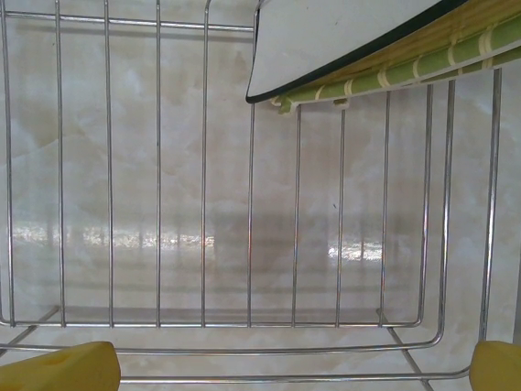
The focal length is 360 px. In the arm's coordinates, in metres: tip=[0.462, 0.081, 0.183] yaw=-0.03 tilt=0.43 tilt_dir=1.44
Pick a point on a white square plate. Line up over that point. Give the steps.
White square plate: pixel (339, 38)
Where the gripper would land: (282, 267)
Error right in the image ≈ 0.024 m
Error up in the image ≈ 0.115 m
Image right, in the arm's axes = (cos(yaw), sin(yaw)) = (cos(-0.03), sin(-0.03)) = (1.000, -0.030)
Image up, in the arm's axes = (-sin(yaw), cos(yaw)) = (0.030, 1.000)
Move = error right × image right + error up × image up = 0.024 × (1.000, -0.030) + 0.115 × (0.030, 1.000) = (0.027, 0.114) m
New position = tip + move = (0.462, 0.081) + (0.027, 0.114) = (0.489, 0.195) m
Length of the move = √(0.027² + 0.114²) = 0.117 m
Lined up already (within 0.02 m)? 0.117 ≥ 0.02, so no
